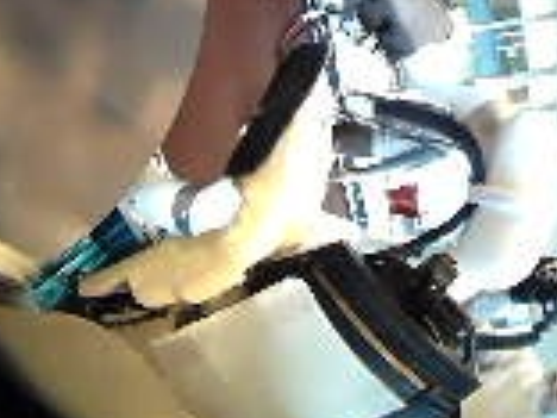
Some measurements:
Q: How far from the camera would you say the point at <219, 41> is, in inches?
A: 59.2 inches
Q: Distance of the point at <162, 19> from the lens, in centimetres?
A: 40.1 centimetres
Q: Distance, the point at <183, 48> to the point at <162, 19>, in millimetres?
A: 72 millimetres
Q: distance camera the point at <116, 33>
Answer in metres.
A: 0.347 metres
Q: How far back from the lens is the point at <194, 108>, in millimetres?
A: 1491 millimetres
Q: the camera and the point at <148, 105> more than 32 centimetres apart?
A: Yes
